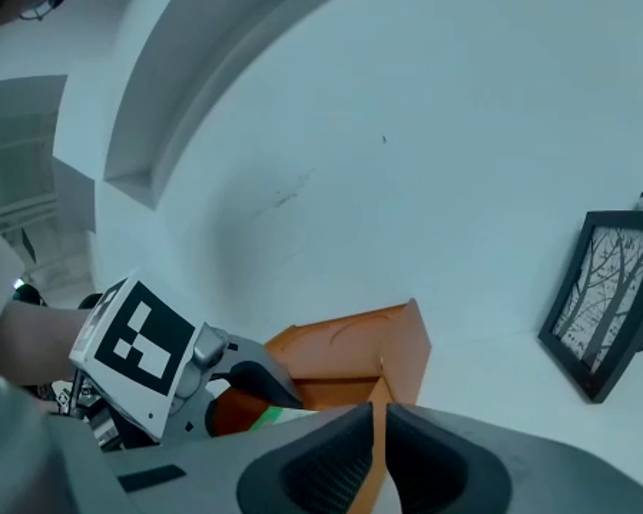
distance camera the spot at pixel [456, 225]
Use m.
About 0.229 meters.
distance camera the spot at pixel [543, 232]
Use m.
About 0.168 meters.
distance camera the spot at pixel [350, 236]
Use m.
About 0.316 meters.
